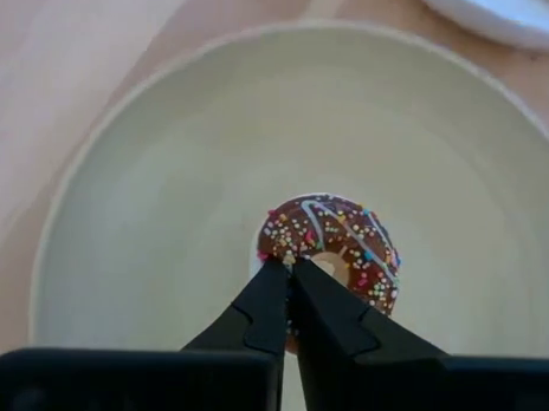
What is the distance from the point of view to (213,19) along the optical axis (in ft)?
0.54

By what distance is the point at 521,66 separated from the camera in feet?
0.62

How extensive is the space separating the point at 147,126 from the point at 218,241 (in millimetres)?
48

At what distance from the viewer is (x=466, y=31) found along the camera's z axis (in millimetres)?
188

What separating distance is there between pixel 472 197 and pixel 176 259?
0.401 feet

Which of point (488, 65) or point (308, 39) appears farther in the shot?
point (488, 65)

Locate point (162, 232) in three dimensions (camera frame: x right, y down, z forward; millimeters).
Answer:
(-40, 9, 132)

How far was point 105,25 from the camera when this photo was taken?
15.6 centimetres

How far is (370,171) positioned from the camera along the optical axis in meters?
0.16

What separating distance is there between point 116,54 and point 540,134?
0.564ft

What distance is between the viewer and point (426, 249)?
156 millimetres

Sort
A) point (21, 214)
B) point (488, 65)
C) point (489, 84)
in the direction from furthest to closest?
point (488, 65), point (489, 84), point (21, 214)

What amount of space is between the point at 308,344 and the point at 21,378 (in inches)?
2.05

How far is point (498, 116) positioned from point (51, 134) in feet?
0.58

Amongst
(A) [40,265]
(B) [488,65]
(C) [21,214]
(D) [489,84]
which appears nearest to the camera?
(A) [40,265]

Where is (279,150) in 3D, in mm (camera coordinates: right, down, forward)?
(2, -22, 152)

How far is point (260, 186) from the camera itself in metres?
0.15

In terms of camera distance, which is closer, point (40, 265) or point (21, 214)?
point (40, 265)

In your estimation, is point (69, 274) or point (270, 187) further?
point (270, 187)

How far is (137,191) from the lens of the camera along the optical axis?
0.13 m

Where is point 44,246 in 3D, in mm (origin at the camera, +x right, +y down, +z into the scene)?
(-70, 12, 110)

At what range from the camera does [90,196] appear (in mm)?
120

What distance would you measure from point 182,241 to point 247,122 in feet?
0.17
